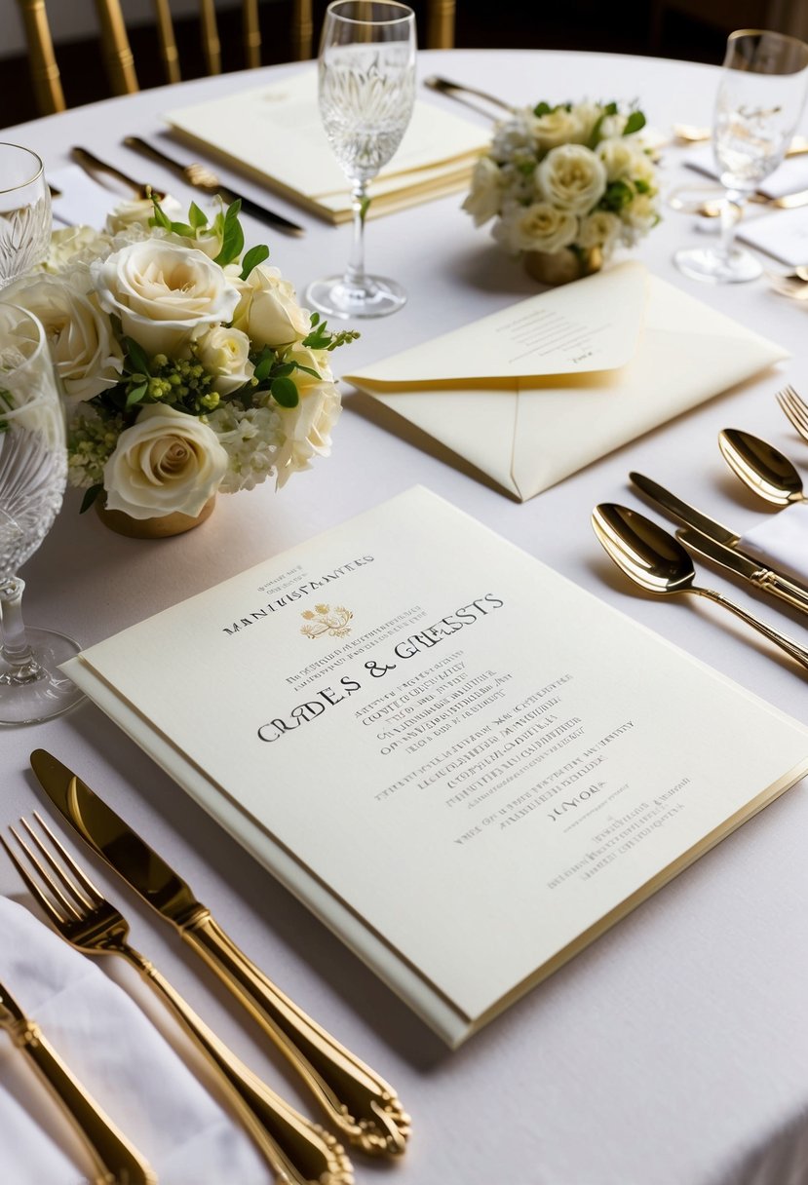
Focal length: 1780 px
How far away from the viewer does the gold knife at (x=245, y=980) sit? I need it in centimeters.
66.7 centimeters
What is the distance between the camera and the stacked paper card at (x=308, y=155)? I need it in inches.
45.5 inches
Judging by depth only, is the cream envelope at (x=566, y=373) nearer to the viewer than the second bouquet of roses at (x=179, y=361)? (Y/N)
N
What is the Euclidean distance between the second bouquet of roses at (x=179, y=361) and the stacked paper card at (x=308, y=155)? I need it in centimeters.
42.3 centimeters
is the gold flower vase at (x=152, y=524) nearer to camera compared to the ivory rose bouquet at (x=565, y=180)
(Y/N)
Y
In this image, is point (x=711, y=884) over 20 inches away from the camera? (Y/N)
Y
